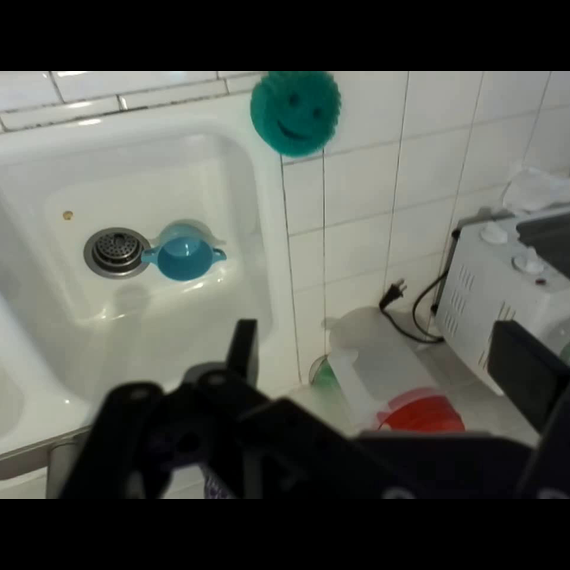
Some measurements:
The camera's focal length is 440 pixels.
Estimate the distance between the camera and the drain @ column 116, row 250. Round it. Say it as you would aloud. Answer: seventy-eight centimetres
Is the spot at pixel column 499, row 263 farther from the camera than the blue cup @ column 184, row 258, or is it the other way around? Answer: the blue cup @ column 184, row 258
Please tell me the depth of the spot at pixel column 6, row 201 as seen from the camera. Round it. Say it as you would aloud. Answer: sixty-five centimetres
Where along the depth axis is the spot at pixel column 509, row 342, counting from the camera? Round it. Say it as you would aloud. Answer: fourteen centimetres
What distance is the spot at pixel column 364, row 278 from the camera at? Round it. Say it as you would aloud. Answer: seventy-four centimetres
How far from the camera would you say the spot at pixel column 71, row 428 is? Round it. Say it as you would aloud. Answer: seventy-three centimetres
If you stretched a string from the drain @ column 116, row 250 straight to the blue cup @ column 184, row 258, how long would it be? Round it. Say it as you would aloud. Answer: twelve centimetres
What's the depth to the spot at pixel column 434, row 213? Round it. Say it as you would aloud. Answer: sixty-nine centimetres
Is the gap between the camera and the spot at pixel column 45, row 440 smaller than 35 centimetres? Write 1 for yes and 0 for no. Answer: 0
